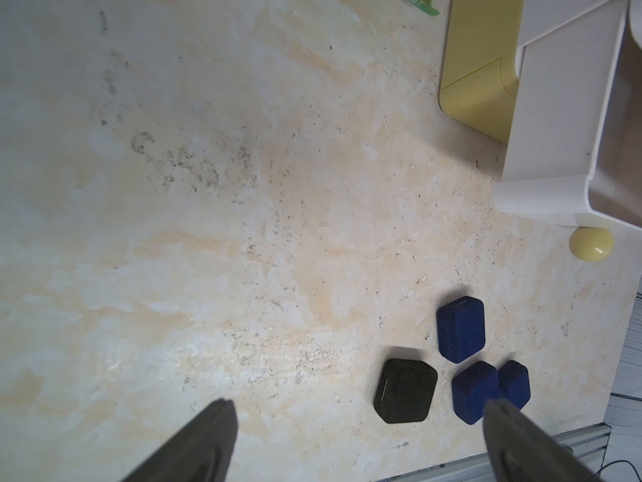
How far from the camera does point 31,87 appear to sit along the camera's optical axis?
0.510 feet

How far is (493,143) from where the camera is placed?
286 mm

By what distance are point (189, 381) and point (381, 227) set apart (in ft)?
0.61

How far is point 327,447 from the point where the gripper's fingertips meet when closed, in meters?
0.19

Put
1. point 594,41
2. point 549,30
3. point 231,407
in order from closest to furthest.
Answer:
point 231,407 < point 594,41 < point 549,30

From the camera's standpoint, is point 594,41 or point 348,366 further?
point 348,366

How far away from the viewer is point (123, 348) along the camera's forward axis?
0.584 ft

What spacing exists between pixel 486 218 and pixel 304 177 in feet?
0.73

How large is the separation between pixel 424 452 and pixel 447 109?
1.151ft

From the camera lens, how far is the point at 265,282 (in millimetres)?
207

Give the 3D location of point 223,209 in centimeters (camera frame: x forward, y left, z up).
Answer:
(19.2, 6.4, 1.9)

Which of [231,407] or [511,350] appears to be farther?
[511,350]

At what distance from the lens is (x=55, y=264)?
0.16 meters

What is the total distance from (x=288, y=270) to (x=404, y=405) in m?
0.17

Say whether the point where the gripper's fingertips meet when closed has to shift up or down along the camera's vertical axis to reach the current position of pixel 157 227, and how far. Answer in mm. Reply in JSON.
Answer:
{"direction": "up", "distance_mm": 63}

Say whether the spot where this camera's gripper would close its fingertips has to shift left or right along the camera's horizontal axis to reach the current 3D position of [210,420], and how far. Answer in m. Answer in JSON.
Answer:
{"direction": "left", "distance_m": 0.044}

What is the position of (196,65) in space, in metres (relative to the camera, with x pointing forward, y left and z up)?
(0.179, 0.074, 0.099)

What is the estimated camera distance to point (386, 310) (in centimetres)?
25.4

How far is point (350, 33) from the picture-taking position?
213 mm

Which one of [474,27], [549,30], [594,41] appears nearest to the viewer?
[594,41]

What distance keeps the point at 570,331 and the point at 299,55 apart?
55.5 centimetres

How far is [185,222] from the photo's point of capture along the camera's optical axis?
0.606 ft

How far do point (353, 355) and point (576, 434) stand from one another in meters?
0.57

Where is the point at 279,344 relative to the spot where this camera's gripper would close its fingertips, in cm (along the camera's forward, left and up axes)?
(12.3, 4.2, -2.2)

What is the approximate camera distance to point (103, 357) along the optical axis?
17.5 cm

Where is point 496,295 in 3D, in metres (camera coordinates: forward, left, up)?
(0.317, -0.226, -0.065)

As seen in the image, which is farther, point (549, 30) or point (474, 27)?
point (474, 27)
